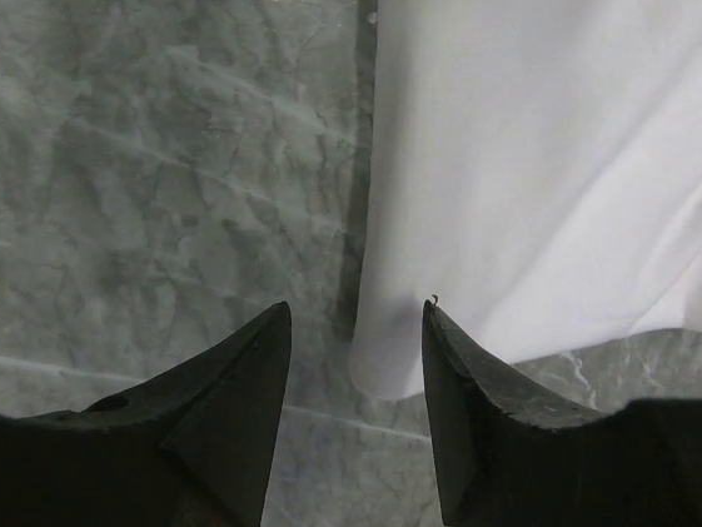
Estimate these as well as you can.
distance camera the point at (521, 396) about 7.9 cm
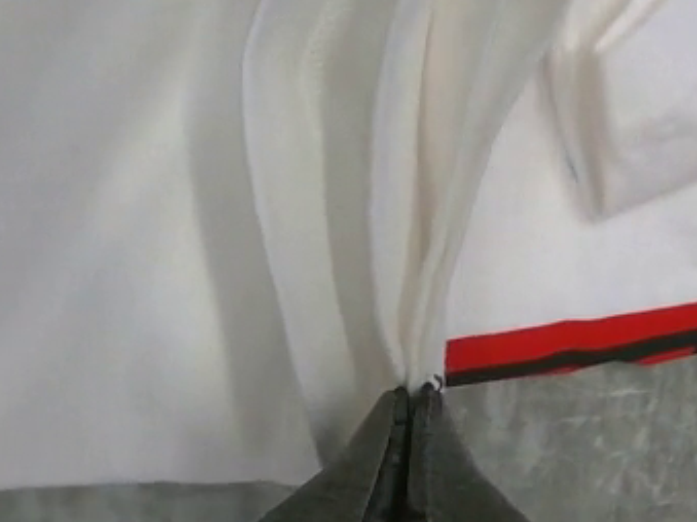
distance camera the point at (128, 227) about 20.0 cm
